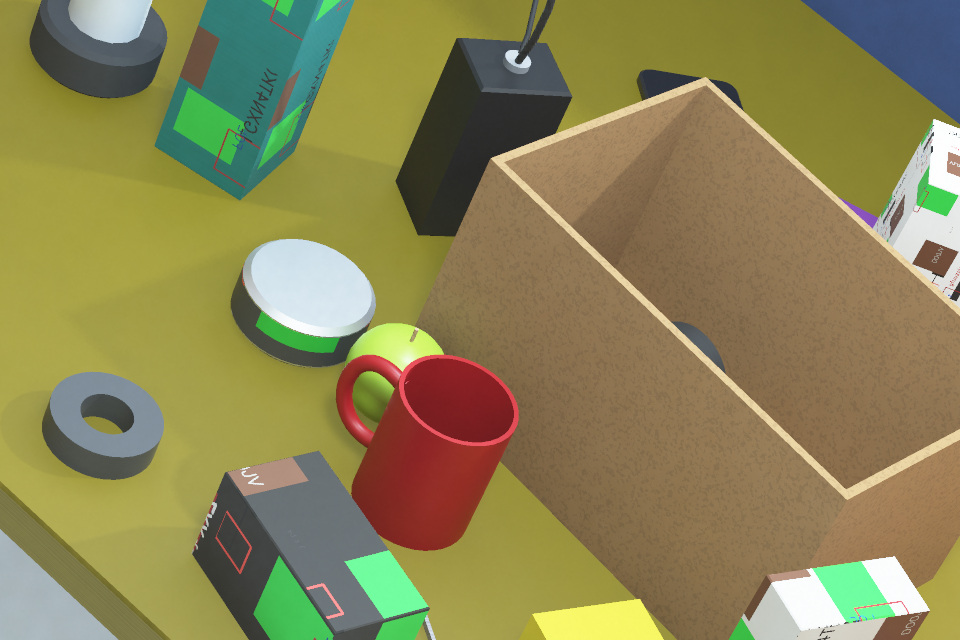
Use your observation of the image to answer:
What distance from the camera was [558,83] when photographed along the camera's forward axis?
7.031 feet

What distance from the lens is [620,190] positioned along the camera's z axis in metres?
2.142

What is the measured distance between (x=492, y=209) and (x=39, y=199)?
0.964 ft

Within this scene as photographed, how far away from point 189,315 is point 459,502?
0.728ft

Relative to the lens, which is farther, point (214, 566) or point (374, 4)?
point (374, 4)

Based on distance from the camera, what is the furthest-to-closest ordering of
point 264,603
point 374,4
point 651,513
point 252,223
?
point 374,4, point 252,223, point 651,513, point 264,603

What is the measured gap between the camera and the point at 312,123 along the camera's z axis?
2241 mm

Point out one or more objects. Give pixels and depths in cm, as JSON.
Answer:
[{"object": "can", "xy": [302, 302], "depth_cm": 205.4}, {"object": "box", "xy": [303, 558], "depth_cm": 184.8}]

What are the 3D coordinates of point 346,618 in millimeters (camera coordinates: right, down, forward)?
(-72, 161, 1826)

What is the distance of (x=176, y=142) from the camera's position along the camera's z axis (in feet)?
7.080

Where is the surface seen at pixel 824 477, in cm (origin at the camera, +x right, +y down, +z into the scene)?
(19.2, 8.8, 188.6)

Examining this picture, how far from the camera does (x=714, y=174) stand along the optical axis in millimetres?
2139

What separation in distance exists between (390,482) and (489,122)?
0.939 feet

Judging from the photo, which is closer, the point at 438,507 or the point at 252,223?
the point at 438,507

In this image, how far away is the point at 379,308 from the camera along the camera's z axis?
83.81 inches

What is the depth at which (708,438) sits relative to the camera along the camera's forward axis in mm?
1937

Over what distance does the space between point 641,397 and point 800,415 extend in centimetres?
21.5

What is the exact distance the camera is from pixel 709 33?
8.120 ft
